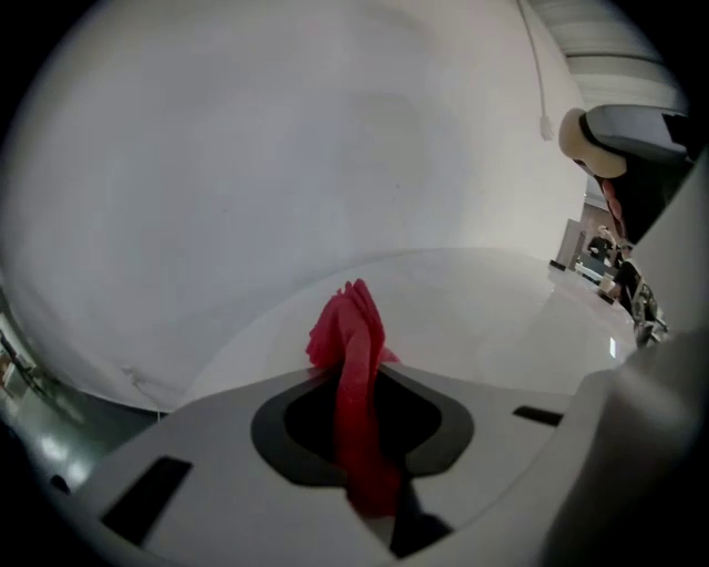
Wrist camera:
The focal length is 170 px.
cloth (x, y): (351, 332)
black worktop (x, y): Black worktop not visible.
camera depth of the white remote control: Not found.
